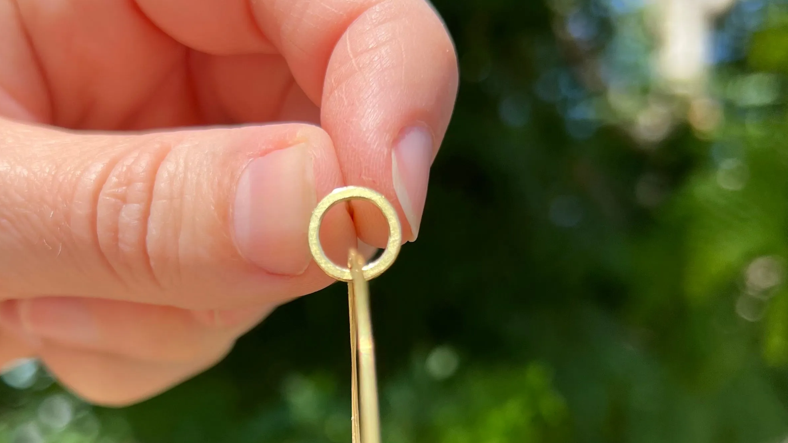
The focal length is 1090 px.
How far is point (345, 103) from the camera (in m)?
0.140
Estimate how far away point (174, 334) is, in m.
0.182
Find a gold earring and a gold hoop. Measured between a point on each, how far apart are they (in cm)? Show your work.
Gold earring: pixel (363, 401), depth ~ 12.3 cm
Gold hoop: pixel (391, 241), depth ~ 12.8 cm
Offset in the image plane ~ 1.9 cm
Depth offset = 12.8 - 12.3 = 0.5 cm
Straight-line distance = sqrt(offset in the image plane**2 + depth offset**2) = sqrt(1.9**2 + 0.5**2) = 2.0 cm
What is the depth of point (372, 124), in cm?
13.6
